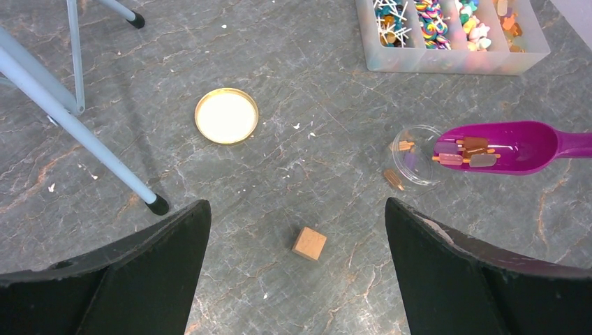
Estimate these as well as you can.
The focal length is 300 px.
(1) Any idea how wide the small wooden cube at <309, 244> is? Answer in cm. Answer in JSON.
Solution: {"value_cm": 3.1}
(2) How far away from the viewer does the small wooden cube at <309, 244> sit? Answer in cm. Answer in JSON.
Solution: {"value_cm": 35.3}
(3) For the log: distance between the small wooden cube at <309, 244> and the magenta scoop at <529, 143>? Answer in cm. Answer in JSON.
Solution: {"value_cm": 26.3}
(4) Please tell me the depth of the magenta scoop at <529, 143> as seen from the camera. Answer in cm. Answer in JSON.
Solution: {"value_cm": 31.9}
